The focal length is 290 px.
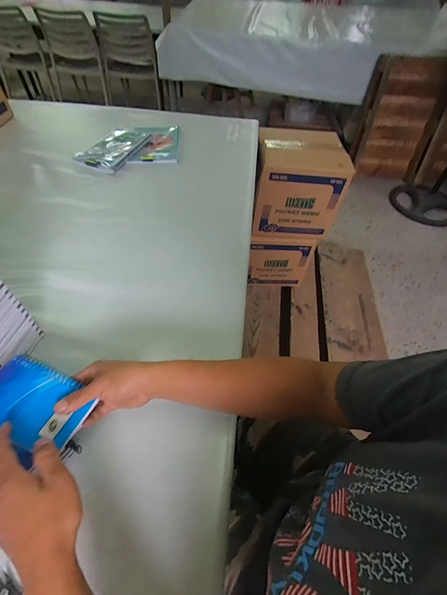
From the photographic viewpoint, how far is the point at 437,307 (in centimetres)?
153.7

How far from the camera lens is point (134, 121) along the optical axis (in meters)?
1.026

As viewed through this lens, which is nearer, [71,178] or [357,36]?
[71,178]

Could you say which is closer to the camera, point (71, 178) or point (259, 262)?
point (71, 178)

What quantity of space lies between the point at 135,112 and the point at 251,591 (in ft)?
4.253

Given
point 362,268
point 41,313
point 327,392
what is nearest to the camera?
point 327,392

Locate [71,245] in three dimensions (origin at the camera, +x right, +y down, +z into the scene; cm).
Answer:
(-33.1, -11.2, 63.2)

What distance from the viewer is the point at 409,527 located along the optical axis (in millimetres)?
198

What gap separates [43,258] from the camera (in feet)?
1.977

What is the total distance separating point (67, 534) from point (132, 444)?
0.137 m

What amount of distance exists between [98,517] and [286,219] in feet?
3.346

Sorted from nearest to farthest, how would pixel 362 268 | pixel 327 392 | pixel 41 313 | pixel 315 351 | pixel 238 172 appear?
pixel 327 392 → pixel 41 313 → pixel 238 172 → pixel 315 351 → pixel 362 268

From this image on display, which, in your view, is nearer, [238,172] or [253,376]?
[253,376]

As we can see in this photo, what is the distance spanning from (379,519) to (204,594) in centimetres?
23.5

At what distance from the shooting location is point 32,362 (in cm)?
37.7

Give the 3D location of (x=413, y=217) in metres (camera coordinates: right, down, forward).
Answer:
(1.310, -0.549, 2.007)

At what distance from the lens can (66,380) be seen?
0.368m

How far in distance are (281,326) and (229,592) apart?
0.940 meters

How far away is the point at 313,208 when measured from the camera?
106.0 cm

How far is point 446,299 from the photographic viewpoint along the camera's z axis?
60.99 inches

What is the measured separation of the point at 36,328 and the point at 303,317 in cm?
102.6

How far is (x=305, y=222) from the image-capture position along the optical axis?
3.650 feet

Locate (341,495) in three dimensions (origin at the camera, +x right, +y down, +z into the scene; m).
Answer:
(0.107, 0.180, 0.264)
